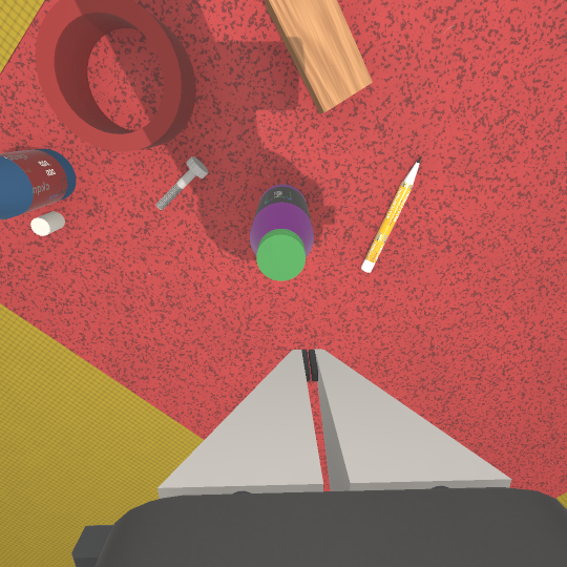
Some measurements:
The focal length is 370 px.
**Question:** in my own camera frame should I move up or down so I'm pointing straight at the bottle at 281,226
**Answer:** Nudge it up.

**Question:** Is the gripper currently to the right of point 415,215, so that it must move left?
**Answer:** No.

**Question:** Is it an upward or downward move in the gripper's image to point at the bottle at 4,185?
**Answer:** Up from the camera's view.

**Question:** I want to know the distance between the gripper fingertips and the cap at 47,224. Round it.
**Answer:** Roughly 12 in.

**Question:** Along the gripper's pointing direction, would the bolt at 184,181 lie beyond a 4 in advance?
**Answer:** Yes.

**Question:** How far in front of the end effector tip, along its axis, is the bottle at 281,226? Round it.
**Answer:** Around 4 in to go.

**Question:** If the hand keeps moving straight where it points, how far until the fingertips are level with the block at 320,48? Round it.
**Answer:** Around 7 in to go.

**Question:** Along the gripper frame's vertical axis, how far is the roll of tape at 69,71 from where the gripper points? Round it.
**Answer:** A correction of 5 in up.

